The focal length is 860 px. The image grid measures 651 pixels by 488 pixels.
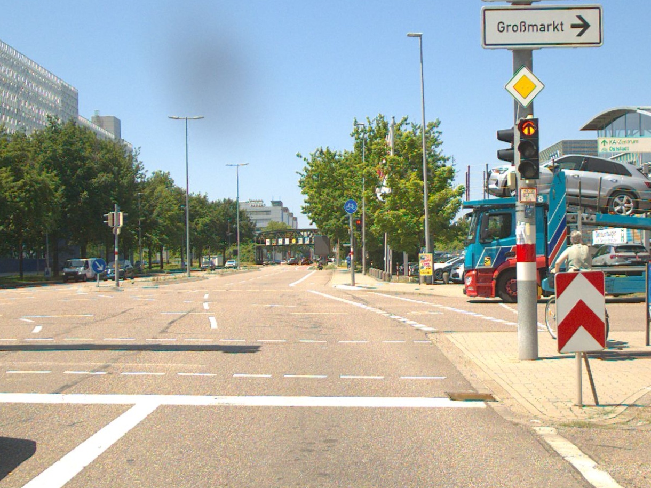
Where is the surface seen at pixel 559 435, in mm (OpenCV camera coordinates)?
(1978, 1541, 7177)

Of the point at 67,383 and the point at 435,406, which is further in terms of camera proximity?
the point at 67,383

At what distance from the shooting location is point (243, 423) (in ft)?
25.4

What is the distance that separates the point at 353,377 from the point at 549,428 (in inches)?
137

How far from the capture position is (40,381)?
10141 millimetres

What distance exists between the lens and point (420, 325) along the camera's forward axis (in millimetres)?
17678

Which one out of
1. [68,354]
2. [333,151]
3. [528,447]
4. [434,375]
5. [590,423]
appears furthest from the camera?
[333,151]

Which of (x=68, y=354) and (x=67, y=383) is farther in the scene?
(x=68, y=354)

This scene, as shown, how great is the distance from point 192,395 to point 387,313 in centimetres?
1181

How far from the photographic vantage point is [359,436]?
24.0 ft

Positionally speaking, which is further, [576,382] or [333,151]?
[333,151]

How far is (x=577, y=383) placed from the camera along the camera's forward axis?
32.3 feet

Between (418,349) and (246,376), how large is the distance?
377cm

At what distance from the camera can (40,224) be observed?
78.7m

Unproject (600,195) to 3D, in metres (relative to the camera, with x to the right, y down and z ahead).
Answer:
(7.76, -1.31, 23.97)

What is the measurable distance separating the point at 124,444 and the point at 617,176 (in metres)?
20.0

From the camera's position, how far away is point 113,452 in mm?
6648

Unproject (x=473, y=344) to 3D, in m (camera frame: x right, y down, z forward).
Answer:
(2.41, 1.56, 13.96)

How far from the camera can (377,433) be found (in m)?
7.40

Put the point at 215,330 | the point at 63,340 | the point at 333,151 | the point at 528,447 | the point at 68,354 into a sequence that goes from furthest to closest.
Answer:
the point at 333,151 > the point at 215,330 > the point at 63,340 > the point at 68,354 > the point at 528,447

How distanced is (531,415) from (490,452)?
5.42 feet

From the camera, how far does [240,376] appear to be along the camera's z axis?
10.6 m

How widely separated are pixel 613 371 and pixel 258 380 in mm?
4418
